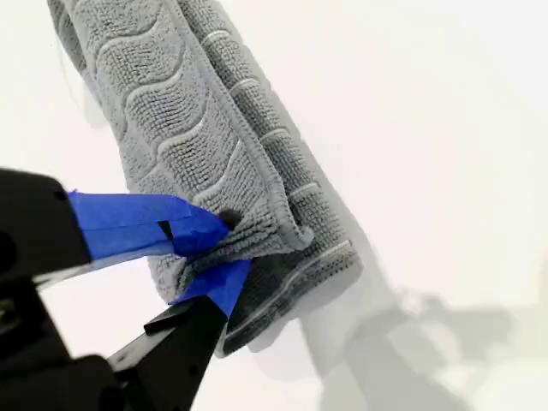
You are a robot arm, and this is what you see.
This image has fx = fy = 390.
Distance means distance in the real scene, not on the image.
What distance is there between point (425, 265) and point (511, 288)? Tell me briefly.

I get 26 millimetres.

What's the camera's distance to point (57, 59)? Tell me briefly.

Somewhere near 248 millimetres.

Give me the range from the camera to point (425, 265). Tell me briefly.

Somewhere near 133 millimetres.

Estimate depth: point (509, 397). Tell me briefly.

Point (509, 397) sits about 122 millimetres away.

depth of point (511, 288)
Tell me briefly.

119 millimetres.

